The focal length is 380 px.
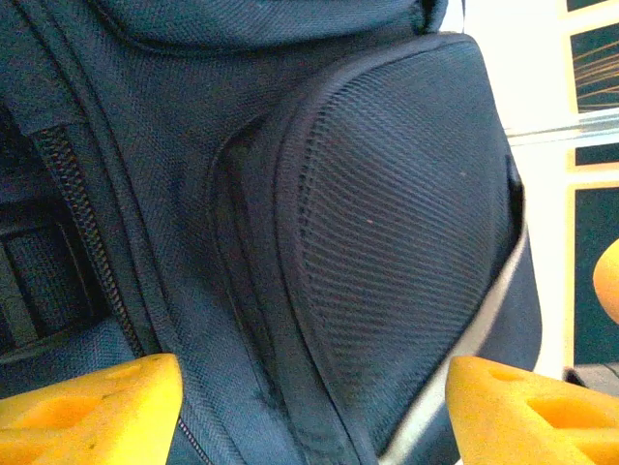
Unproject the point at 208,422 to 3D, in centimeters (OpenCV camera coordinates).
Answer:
(-2.6, 5.0, 10.2)

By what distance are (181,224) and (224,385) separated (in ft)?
0.143

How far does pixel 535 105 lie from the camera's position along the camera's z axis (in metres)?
0.618

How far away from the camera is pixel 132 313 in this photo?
9.1 centimetres

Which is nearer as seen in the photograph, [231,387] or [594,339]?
[231,387]

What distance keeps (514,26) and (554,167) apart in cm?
31.8

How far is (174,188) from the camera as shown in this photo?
9.4cm

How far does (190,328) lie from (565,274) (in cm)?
70.8

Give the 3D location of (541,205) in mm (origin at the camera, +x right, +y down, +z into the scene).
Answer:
(417, -52, 678)

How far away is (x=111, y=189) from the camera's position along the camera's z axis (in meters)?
0.086

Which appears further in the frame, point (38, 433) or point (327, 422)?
point (327, 422)

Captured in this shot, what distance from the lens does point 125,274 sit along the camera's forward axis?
0.089m

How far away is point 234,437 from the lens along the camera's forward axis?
10.6 centimetres

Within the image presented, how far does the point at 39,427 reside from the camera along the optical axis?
0.064 m

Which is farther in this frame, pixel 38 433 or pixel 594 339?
pixel 594 339

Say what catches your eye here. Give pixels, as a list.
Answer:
- dark mesh side pocket [405, 242]

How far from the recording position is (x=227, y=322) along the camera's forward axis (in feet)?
0.328

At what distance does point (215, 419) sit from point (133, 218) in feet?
0.188
